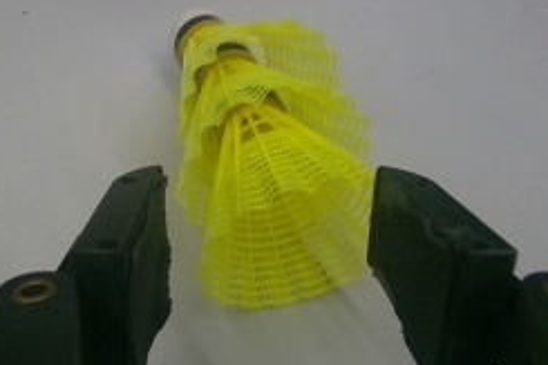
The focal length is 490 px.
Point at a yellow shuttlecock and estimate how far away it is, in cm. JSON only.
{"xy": [276, 175], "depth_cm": 12.8}
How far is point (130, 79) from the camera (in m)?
0.219
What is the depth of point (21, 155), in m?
0.186
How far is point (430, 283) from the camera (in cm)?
7.8
